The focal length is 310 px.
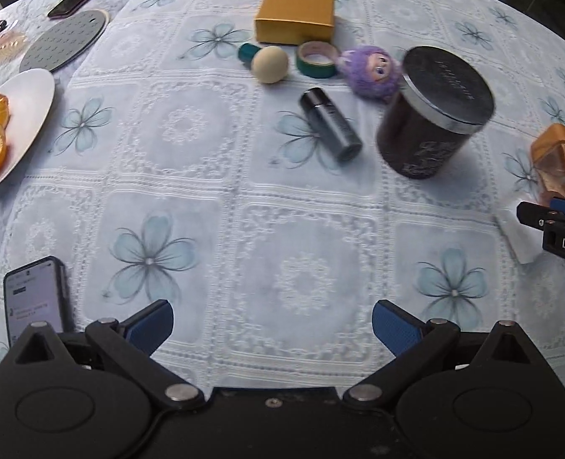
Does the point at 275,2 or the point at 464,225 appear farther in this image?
the point at 275,2

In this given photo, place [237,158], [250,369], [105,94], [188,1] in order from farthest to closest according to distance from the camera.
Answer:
[188,1], [105,94], [237,158], [250,369]

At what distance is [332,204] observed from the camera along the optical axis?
0.826ft

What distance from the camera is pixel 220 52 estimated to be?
0.31 m

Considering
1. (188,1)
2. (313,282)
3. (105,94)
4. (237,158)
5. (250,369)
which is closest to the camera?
(250,369)

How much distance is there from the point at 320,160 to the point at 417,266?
12.1cm

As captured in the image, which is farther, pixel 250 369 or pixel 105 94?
pixel 105 94

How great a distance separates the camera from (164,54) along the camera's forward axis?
0.31m

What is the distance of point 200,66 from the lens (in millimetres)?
301

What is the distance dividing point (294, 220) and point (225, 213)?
0.182 feet

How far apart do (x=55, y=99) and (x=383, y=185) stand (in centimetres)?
39.2

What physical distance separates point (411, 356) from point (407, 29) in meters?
0.43

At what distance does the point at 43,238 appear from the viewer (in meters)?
0.23

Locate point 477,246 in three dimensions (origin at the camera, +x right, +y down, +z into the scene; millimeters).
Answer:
(175, 16, 244)

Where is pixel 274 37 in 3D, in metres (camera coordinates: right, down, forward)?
(-0.008, -0.215, 0.304)

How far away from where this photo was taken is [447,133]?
0.19 m

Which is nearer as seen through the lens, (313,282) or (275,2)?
(313,282)

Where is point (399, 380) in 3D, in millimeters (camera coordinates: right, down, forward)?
(28, 36, 65)

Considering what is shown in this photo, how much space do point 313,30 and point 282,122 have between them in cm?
12.1

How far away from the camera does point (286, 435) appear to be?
0.05m

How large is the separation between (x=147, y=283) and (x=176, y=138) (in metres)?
0.13

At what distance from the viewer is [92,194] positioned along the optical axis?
25.0 cm

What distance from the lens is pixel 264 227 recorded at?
0.801 feet
